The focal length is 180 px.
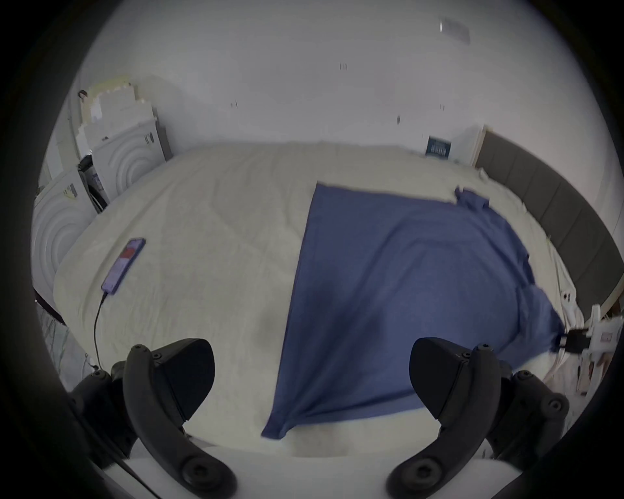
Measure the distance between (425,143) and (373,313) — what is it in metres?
1.17

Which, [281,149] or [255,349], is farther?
[281,149]

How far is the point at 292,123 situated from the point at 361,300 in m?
1.07

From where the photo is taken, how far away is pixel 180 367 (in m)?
0.05

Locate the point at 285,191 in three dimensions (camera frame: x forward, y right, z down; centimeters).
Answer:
(45.3, -7.0, -15.1)

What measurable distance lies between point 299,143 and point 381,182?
1.841ft

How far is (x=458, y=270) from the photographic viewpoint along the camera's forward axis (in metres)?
0.28

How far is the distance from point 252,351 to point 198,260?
7.77 inches

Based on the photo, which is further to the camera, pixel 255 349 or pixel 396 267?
pixel 396 267

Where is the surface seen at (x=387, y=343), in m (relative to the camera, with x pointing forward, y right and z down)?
(0.205, 0.097, 0.121)

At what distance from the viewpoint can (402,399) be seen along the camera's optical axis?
149 millimetres

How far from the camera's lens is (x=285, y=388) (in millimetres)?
170

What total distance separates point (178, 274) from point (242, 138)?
1.06 metres

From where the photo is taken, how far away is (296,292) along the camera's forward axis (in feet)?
0.85

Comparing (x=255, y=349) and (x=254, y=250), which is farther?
(x=254, y=250)

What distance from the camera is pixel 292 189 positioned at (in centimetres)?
45.9

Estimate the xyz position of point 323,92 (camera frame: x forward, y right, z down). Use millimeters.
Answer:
(766, 60, -868)

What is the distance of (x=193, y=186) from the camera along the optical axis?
50.0cm

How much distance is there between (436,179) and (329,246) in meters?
0.56

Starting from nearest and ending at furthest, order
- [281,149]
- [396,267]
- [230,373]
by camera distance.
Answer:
[230,373]
[396,267]
[281,149]

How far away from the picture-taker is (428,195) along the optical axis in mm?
465

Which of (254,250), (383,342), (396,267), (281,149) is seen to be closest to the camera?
(383,342)

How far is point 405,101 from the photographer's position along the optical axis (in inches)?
28.73
